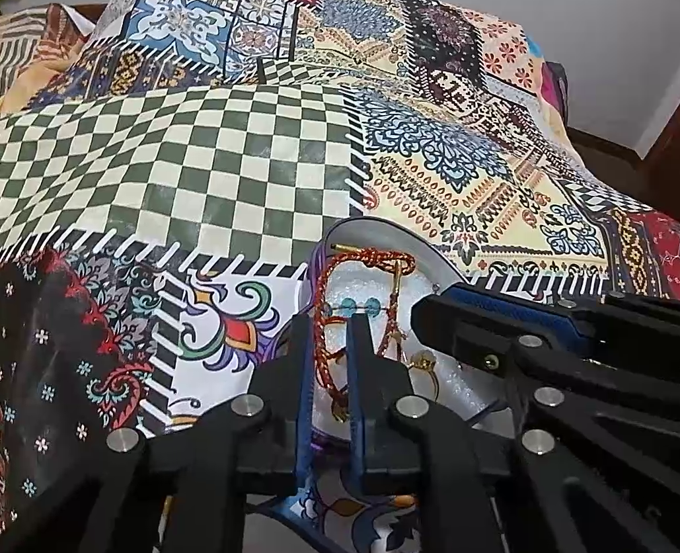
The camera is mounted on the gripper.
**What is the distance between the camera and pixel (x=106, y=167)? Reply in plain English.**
0.180 metres or so.

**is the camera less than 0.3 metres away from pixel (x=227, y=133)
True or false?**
True.

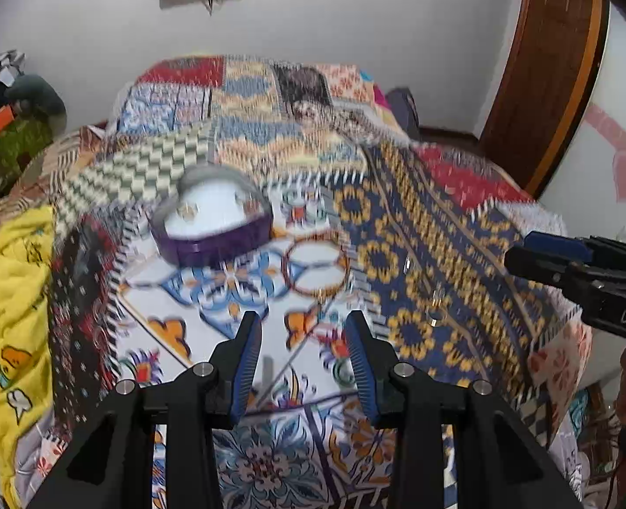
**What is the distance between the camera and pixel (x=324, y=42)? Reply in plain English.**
1.130 metres or so.

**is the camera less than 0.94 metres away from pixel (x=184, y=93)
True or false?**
True.

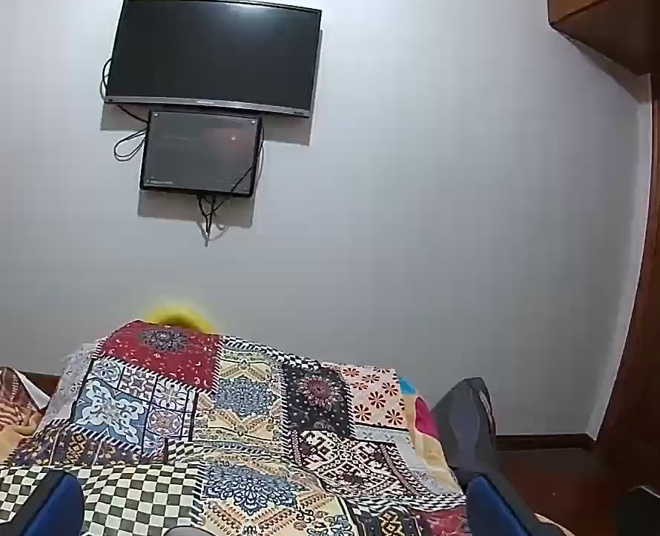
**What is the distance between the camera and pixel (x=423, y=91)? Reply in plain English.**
1.683 metres or so.

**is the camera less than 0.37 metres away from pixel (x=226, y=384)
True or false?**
False.

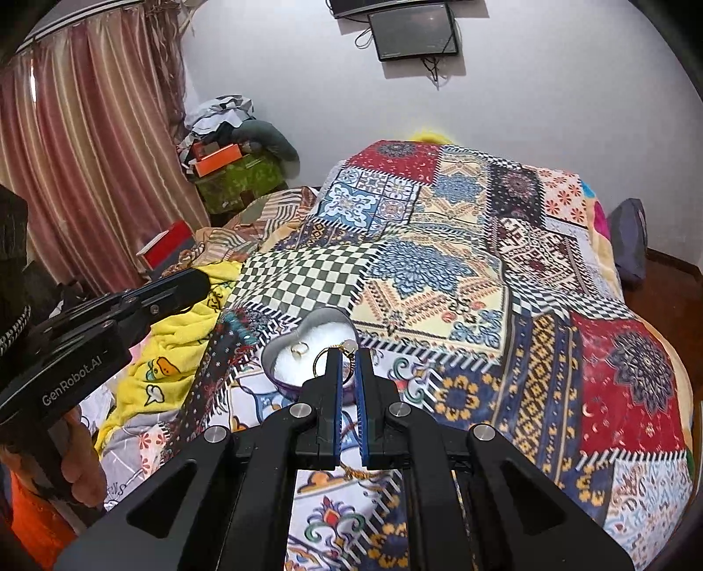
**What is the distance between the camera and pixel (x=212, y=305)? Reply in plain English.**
0.513 metres or so.

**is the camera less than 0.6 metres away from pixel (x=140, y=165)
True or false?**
False.

